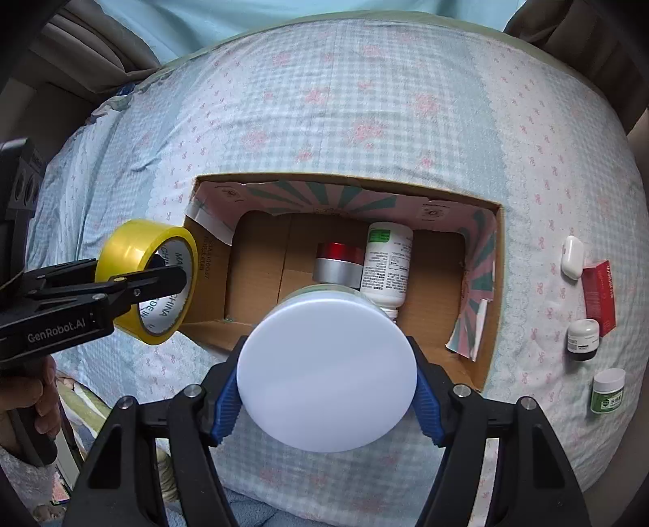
### Work out how far pixel (468, 163) is from the camera's viewpoint. Answer in centimetres. No need to be exact. Write numbers in words.
Twenty-six centimetres

### Work out how far pixel (365, 77) is from the camera's viewpoint. Answer in centimetres. No need to be exact. Write numbers in words.
Thirty centimetres

### Work out how far pixel (369, 142) is from the camera's viewpoint. Answer in centimetres. No need to be exact. Write numbers in words.
Twenty-nine centimetres

### Work out how far pixel (231, 278) is from the camera's viewpoint. Answer in centimetres. No need to be exact. Write numbers in words.
Thirty-two centimetres

### Work out how far pixel (130, 360) is from the camera's viewpoint. Answer in centimetres. No need to be exact. Write numbers in words.
Thirty-seven centimetres

### Work out how far pixel (332, 116) is from the camera's viewpoint. Answer in centimetres. No need to be exact. Write numbers in words.
Thirty-one centimetres

